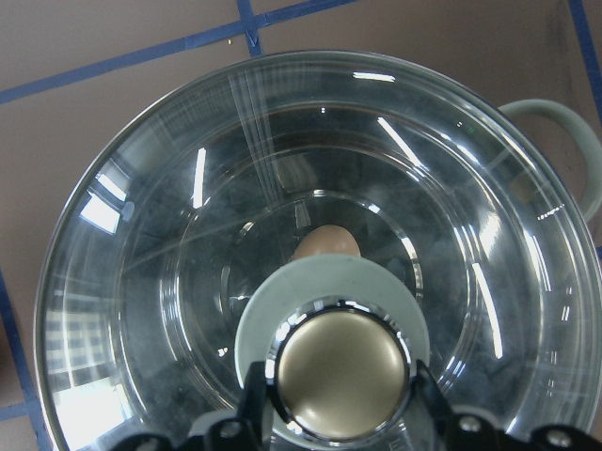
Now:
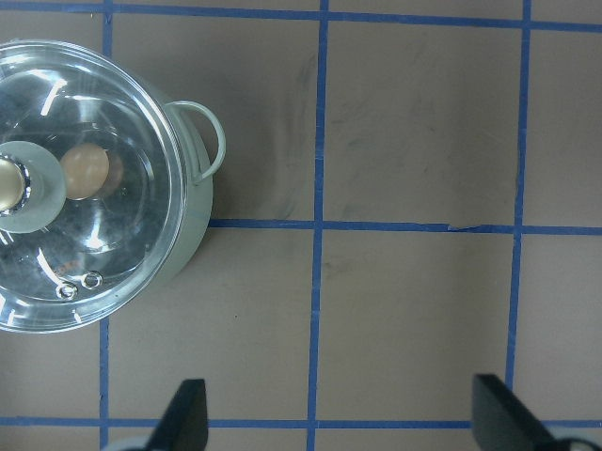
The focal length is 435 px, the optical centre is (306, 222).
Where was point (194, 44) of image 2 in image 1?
[385, 36]
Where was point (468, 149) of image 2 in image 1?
out of view
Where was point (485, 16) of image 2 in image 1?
out of view
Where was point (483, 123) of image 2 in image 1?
out of view
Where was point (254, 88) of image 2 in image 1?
[489, 71]
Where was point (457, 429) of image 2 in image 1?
out of view
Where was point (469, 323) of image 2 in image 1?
out of view
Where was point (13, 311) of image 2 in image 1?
out of view
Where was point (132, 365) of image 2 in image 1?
out of view
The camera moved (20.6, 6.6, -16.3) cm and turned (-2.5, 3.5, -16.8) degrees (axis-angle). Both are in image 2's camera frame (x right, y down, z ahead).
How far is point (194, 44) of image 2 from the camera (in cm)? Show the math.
Match in image 1: (385, 36)
Lens distortion: small
Without the rotation = (385, 36) rotated by (2.5, -3.5, 16.8) degrees = (413, 43)
Parallax in x = 413 - 194 = 219 px
Pixels from centre = 413 - 306 = 107 px
Depth = (focal length * move right - pixels from centre * move ahead) / parallax = (435 * 20.6 - 107 * (-16.3)) / 219 = (8961 - (-1744.1)) / 219 = 10705.1 / 219 = 48.9 cm
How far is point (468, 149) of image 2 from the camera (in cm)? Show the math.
Match in image 1: out of view, so can't triangulate
Depth: about 50.7 cm
